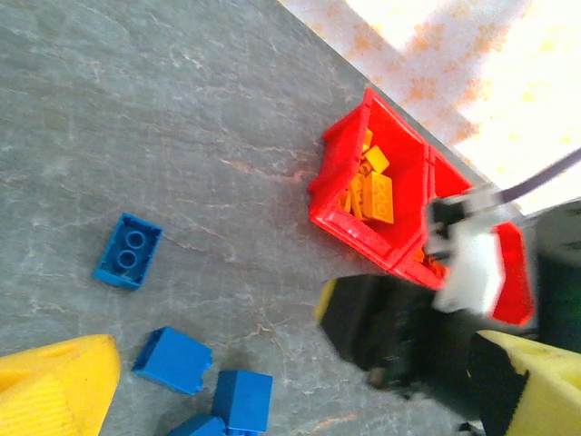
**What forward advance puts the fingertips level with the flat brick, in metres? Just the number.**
0.149

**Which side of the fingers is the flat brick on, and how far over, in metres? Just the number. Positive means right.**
-0.117

